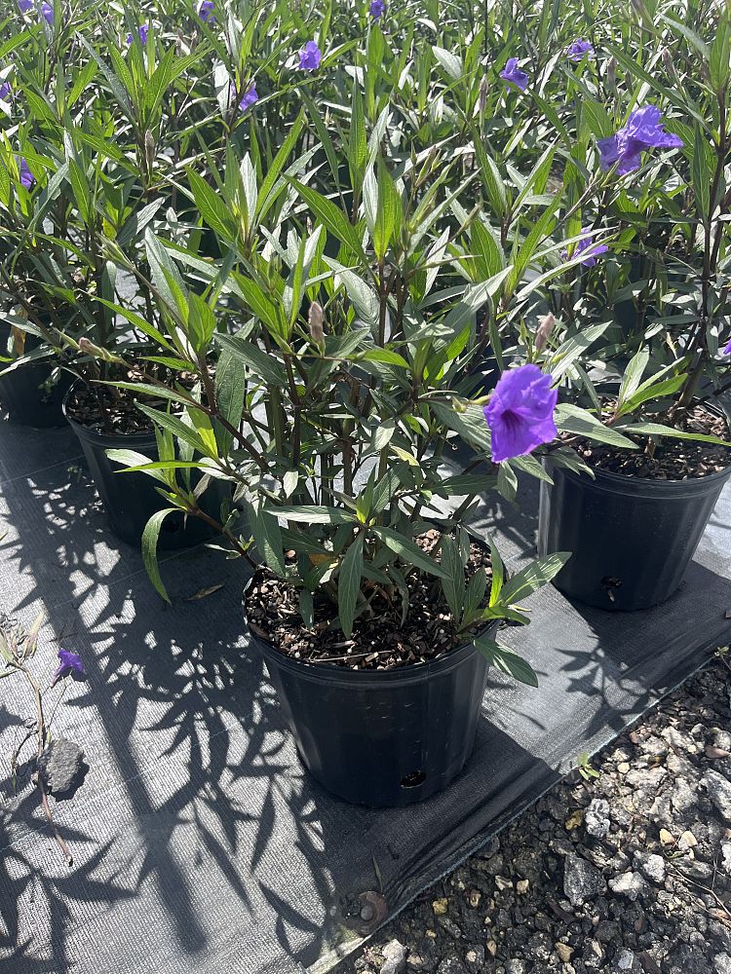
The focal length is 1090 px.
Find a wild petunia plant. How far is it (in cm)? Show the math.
Pixel: (349, 397)
Edges: (247, 164), (500, 665)
Size in the image = √((500 − 247)² + (665 − 164)²) = 561 px
Physical size ≈ 56.4 cm
Distance from the camera = focal length × physical size / size in the image = 1090 × 56.4 / 561 = 109.6 cm
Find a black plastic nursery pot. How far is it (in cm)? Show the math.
Pixel: (382, 722)
Edges: (287, 718), (476, 728)
Size in the image = √((476 − 287)² + (728 − 718)²) = 189 px
Physical size ≈ 21.7 cm
Distance from the camera = focal length × physical size / size in the image = 1090 × 21.7 / 189 = 125.1 cm
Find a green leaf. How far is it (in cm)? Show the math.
Pixel: (350, 584)
Edges: (346, 638), (361, 532)
Size in the image = √((361 − 346)² + (638 − 532)²) = 107 px
Physical size ≈ 10.7 cm
Distance from the camera = focal length × physical size / size in the image = 1090 × 10.7 / 107 = 109.0 cm
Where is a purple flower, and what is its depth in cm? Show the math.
Pixel: (520, 412)
Edges: (507, 459), (535, 365)
Size in the image = √((535 − 507)² + (459 − 365)²) = 98 px
Physical size ≈ 7.8 cm
Distance from the camera = focal length × physical size / size in the image = 1090 × 7.8 / 98 = 86.8 cm
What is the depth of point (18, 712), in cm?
144.1
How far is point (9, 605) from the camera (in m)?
1.609
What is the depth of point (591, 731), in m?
1.399
